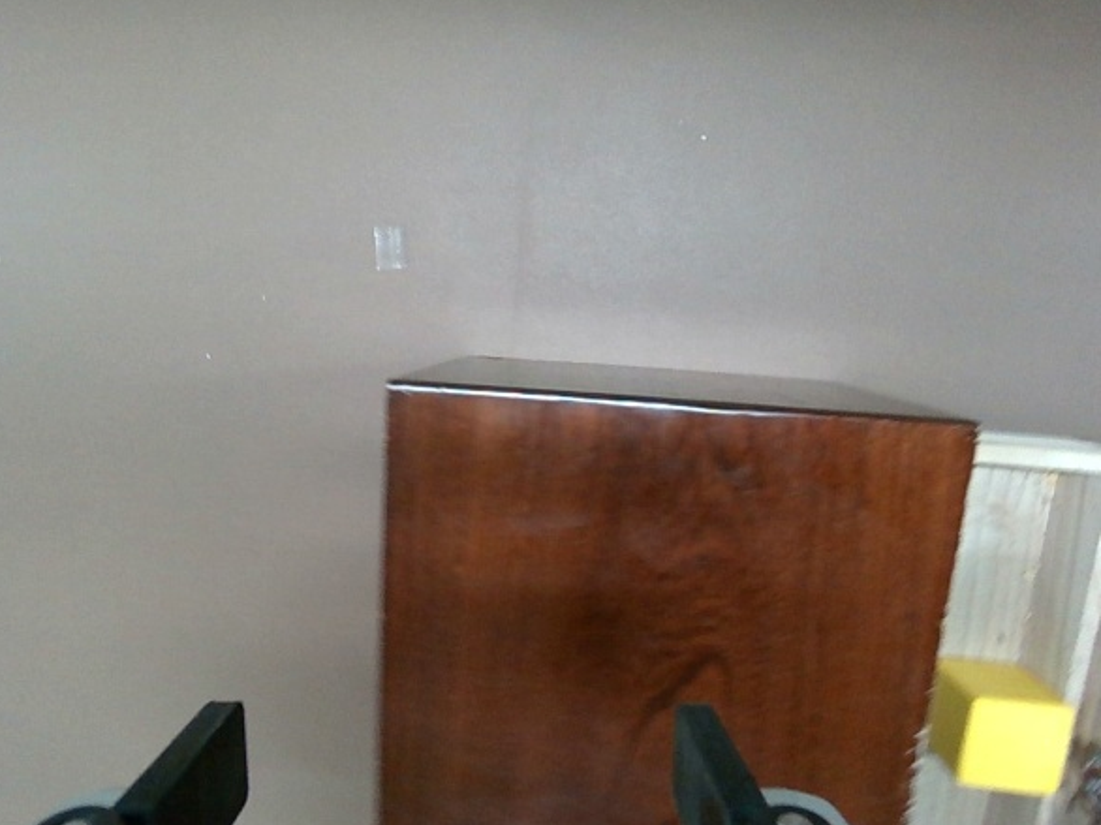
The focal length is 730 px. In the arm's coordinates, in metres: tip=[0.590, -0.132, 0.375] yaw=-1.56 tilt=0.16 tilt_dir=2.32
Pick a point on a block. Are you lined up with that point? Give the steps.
Block: pixel (998, 726)
Spot straight below the gripper: (529, 509)
Error right in the image ≈ 0.234 m
Error up in the image ≈ -0.123 m
Image right, in the arm's axes = (cos(yaw), sin(yaw)) = (cos(-1.56), sin(-1.56)) = (0.011, -1.000)
Image up, in the arm's axes = (-sin(yaw), cos(yaw)) = (1.000, 0.011)
Move = error right × image right + error up × image up = 0.234 × (0.011, -1.000) + (-0.123) × (1.000, 0.011) = (-0.120, -0.235) m
New position = tip + move = (0.590, -0.132) + (-0.120, -0.235) = (0.470, -0.367) m
Length of the move = √((-0.120)² + (-0.235)²) = 0.264 m
Lined up (within 0.02 m)? 0.264 ≥ 0.02, so no
